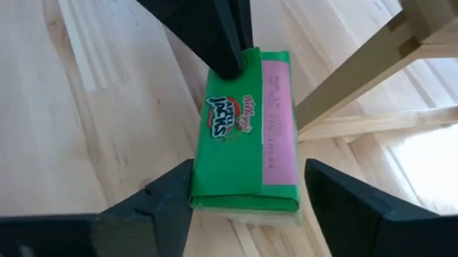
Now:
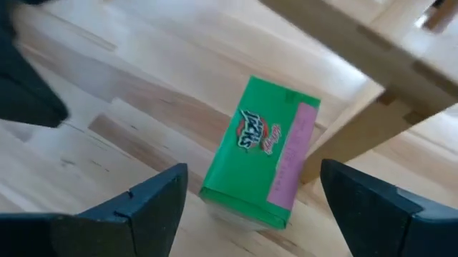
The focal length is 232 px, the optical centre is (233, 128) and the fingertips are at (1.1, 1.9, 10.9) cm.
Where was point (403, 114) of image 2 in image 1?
[400, 44]
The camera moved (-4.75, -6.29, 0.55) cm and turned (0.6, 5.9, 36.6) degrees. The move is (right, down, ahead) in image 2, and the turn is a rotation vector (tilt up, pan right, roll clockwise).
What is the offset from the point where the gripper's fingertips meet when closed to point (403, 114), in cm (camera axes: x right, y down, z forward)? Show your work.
Same point in image 1: (400, 44)
Lens distortion: small
Without the rotation = (400, 44) rotated by (-0.6, -5.9, -36.6) degrees = (291, -20)
Shift in y = -20 - 114 = -134 px
Pixels from centre = -20 - 128 = -148 px
Depth = (focal length * move down - pixels from centre * move ahead) / shift = (232 * (-6.29) - (-148) * 0.55) / (-134) = (-1459.28 - (-81.4)) / (-134) = -1377.88 / (-134) = 10.3 cm
Right of the camera = (x - centre x) * depth / focal length = (403 - 233) * 10.3 / 232 = 7.5 cm
Down from the camera = (y - centre y) * depth / focal length = (114 - 128) * 10.3 / 232 = -0.6 cm
From the fingertips = (right, down, depth) - fingertips = (7.5, -0.6, 10.3) - (1.1, 1.9, 10.9) = (6.4, -2.5, -0.6) cm
Between the fingers? no
